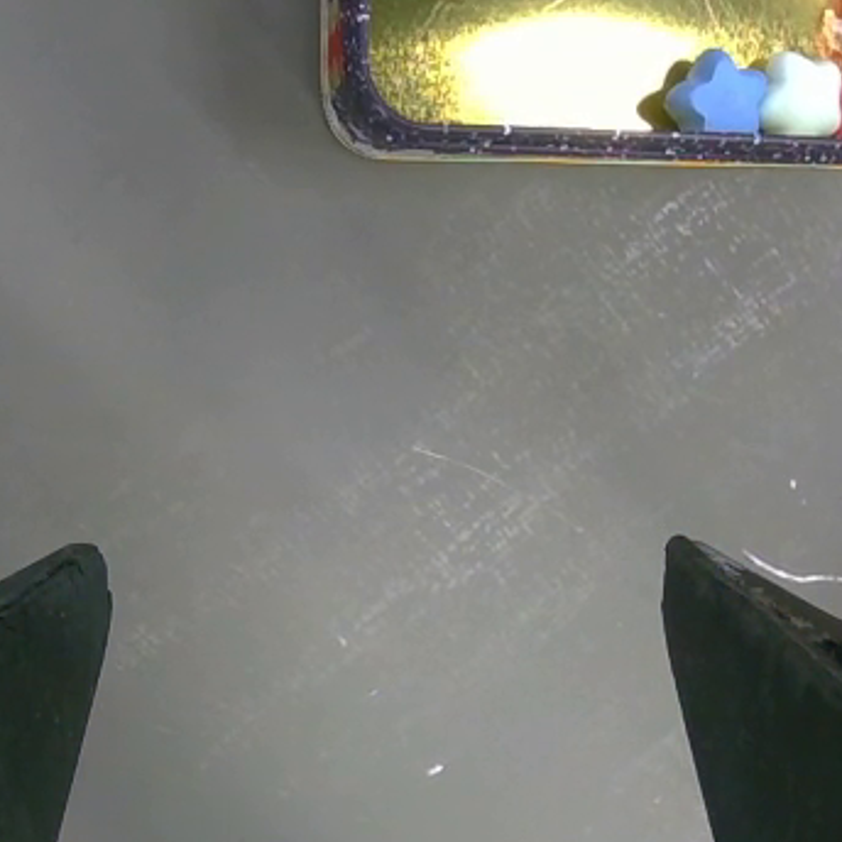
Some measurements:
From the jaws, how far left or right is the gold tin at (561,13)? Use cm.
right 4.2 centimeters
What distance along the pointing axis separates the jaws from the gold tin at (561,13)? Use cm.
14.5 centimeters
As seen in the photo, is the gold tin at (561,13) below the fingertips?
no
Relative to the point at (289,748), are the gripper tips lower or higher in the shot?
higher
